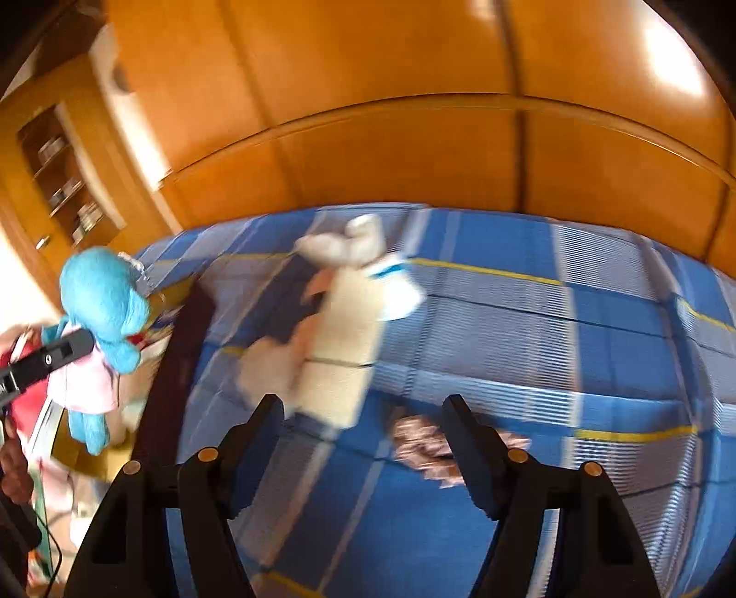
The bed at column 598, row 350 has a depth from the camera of 18.0 cm.
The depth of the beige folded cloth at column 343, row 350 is 18.4 cm.
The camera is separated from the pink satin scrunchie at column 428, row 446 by 16.0 cm.
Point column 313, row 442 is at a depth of 19.4 cm.
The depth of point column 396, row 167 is 37.1 cm.
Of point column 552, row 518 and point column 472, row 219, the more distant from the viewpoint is point column 472, row 219.
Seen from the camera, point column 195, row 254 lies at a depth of 50.4 cm.
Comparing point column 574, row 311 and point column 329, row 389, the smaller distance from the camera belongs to point column 329, row 389.
